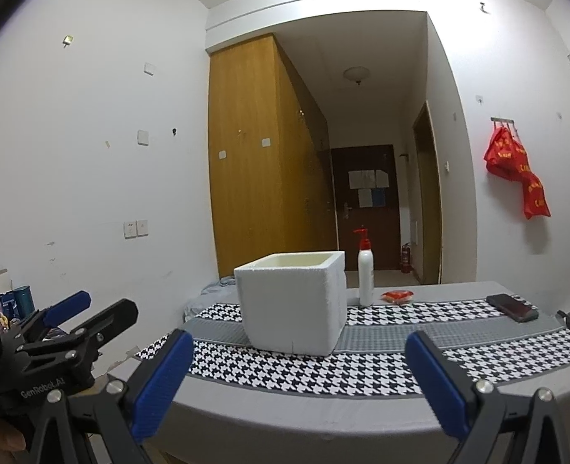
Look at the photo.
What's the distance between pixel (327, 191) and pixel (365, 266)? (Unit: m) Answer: Approx. 2.90 m.
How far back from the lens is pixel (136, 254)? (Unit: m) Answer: Approx. 1.14 m.
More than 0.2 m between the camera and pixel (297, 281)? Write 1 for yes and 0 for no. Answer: 1
